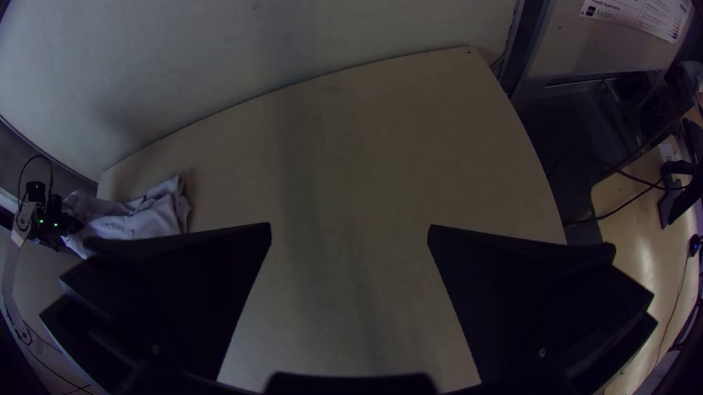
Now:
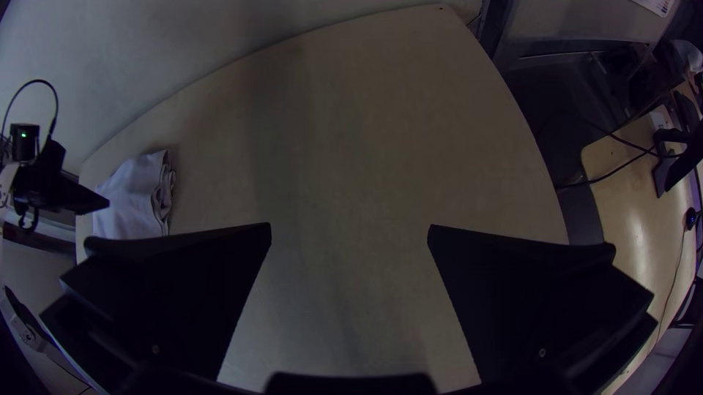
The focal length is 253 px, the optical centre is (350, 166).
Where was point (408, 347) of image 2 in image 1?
[424, 369]
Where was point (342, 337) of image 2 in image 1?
[364, 359]
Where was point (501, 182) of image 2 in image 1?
[515, 225]
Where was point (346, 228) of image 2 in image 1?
[375, 264]
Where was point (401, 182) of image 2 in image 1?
[427, 224]
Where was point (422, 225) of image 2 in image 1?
hidden
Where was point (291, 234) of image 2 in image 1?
[323, 266]
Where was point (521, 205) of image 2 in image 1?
hidden
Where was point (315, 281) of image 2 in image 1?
[343, 310]
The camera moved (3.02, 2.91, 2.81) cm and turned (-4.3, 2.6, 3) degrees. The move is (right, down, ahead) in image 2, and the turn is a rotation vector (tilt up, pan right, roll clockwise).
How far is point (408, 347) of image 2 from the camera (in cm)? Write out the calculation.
Match in image 1: (424, 369)
Lens distortion: too large to triangulate
Depth: about 24.2 cm
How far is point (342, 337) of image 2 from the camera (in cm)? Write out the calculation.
Match in image 1: (364, 359)
Lens distortion: too large to triangulate
Depth: about 25.9 cm
